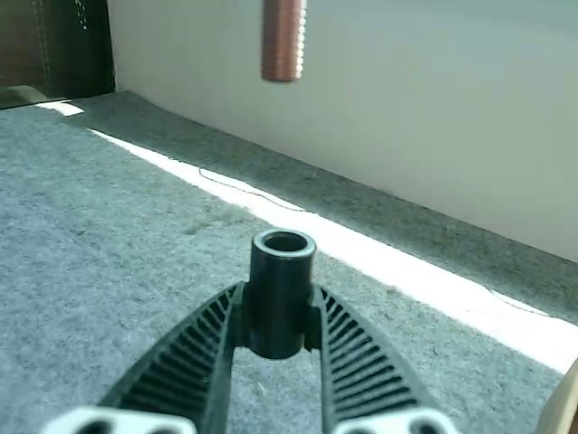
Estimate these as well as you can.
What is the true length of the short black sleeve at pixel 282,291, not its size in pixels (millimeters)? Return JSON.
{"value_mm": 39}
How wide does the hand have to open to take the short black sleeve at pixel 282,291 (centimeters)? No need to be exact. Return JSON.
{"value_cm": 2}
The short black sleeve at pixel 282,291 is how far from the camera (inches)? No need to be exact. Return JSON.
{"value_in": 5}
